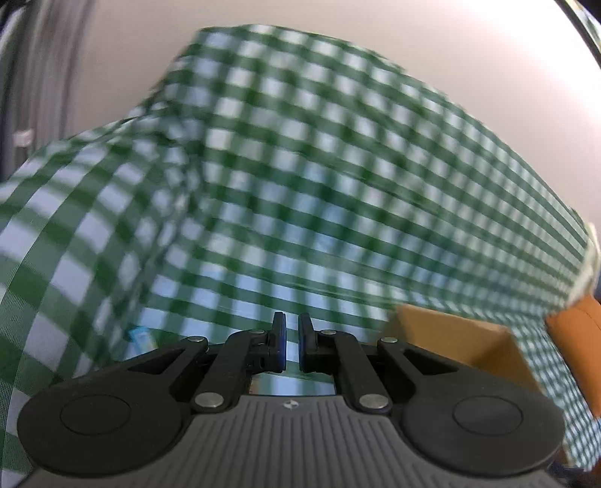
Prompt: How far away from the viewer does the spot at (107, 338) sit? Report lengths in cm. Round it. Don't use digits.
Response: Twenty-two centimetres.

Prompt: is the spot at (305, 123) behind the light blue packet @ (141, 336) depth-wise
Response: Yes.

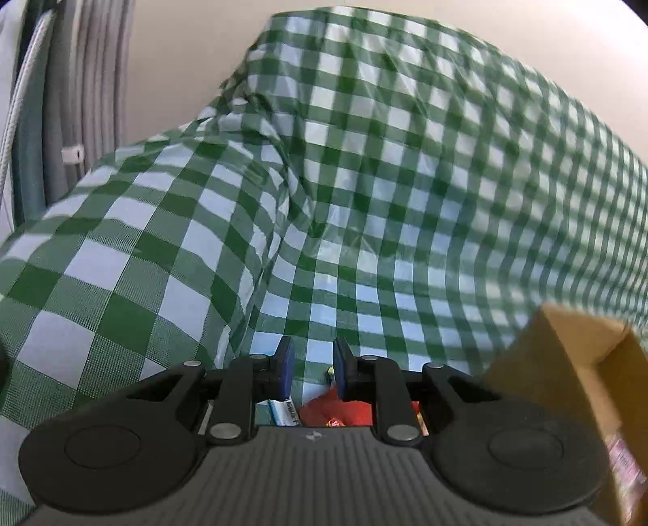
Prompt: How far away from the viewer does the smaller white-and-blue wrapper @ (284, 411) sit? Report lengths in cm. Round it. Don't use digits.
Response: Twenty-five centimetres.

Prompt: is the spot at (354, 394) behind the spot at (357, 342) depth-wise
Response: No.

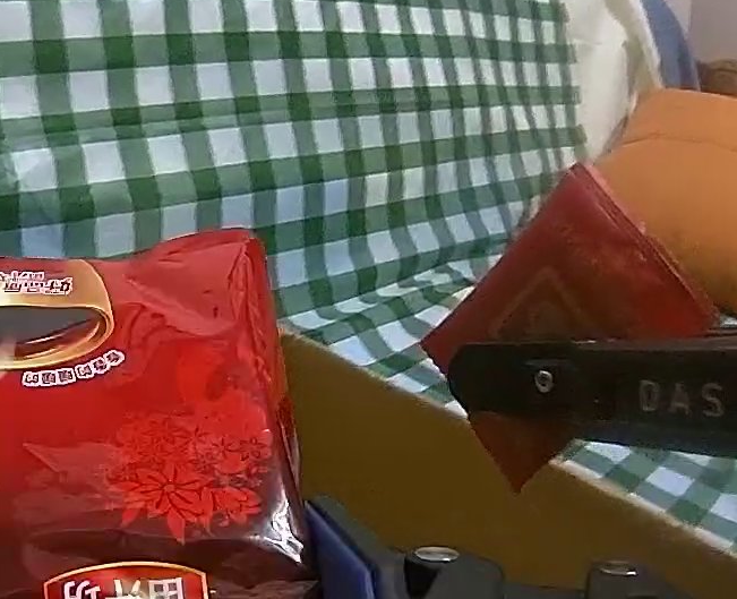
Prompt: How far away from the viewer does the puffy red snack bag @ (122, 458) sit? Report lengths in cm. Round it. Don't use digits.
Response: Thirteen centimetres.

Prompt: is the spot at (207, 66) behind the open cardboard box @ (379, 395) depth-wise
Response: Yes.

